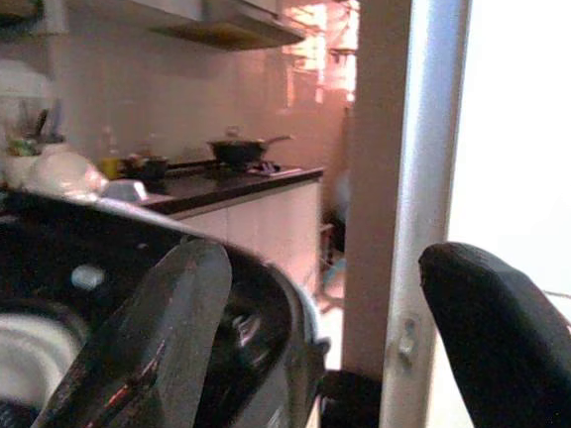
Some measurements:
pixel (438, 44) or pixel (55, 180) farther away: Pixel (55, 180)
estimated depth of pixel (149, 312): 69 mm
estimated depth of pixel (55, 330): 458 mm
